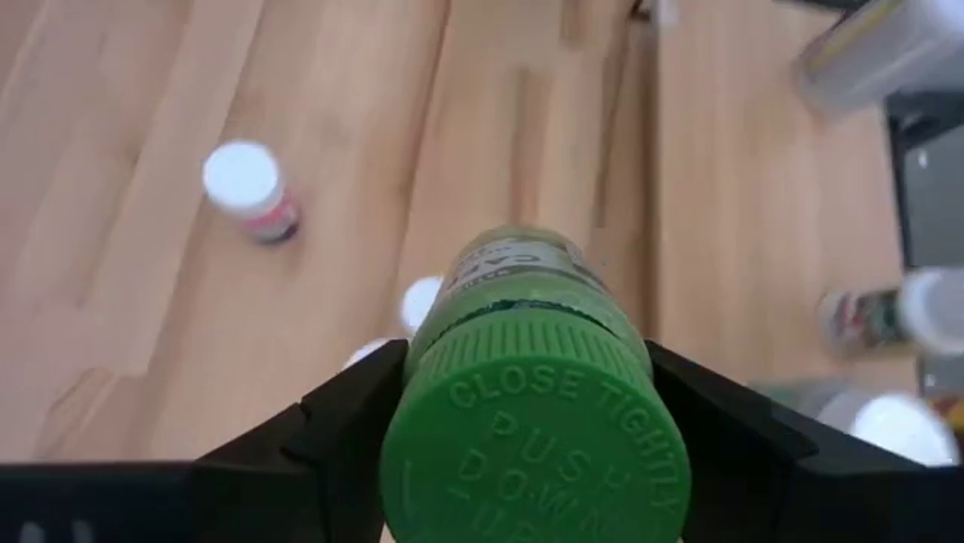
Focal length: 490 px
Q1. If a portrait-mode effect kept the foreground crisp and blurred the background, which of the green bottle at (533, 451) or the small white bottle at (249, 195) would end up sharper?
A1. The green bottle.

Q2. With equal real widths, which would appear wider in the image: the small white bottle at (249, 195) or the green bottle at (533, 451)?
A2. The green bottle.

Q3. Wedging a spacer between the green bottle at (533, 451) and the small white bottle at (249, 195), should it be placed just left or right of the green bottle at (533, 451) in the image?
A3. Left.

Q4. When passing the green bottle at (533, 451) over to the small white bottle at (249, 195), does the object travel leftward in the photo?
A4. Yes.

